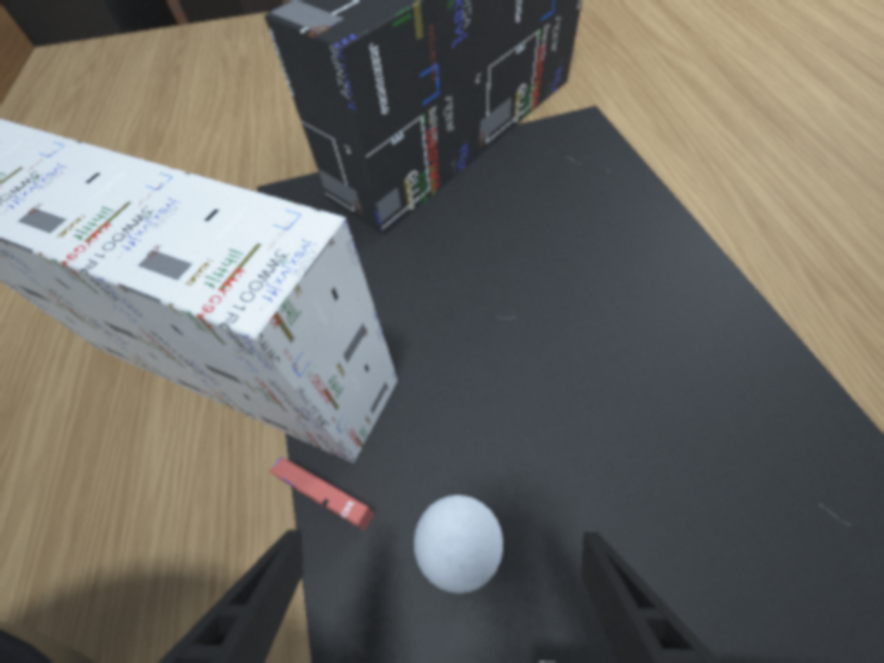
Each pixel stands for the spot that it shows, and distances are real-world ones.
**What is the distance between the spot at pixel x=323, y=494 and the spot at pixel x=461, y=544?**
8 centimetres.

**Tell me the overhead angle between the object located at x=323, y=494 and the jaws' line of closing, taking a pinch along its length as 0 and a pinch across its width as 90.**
28 deg.

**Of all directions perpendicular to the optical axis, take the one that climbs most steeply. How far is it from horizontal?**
32 deg.

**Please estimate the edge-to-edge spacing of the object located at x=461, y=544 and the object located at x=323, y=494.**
3 centimetres.

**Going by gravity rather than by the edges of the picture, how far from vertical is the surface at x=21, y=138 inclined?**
90 deg.

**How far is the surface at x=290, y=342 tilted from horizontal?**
90 deg.

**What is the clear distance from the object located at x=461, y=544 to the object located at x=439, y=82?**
20 centimetres.

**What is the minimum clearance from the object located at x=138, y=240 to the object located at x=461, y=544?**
5 centimetres.

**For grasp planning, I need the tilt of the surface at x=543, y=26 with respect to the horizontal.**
90 deg.

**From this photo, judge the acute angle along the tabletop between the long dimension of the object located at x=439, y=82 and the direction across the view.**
50 deg.

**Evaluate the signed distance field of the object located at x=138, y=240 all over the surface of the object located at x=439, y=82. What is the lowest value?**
10 centimetres.

